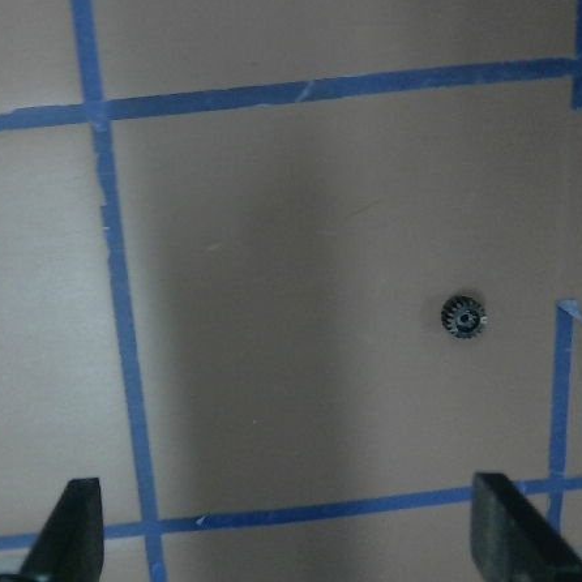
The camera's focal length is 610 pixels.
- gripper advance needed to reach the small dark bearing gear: 17cm
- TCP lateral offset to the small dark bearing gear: Right by 11cm
